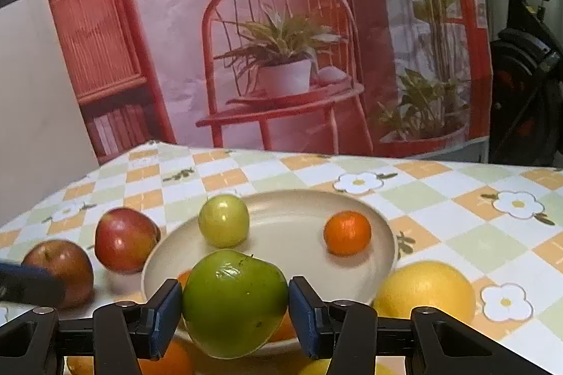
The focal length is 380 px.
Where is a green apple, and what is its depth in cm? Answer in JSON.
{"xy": [236, 295], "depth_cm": 13.1}
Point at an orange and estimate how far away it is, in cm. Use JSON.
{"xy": [346, 233], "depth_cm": 28.2}
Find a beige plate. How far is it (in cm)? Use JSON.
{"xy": [287, 220], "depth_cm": 35.7}
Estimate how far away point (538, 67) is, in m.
0.832
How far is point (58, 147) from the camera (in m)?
1.203
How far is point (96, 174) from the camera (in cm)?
63.6
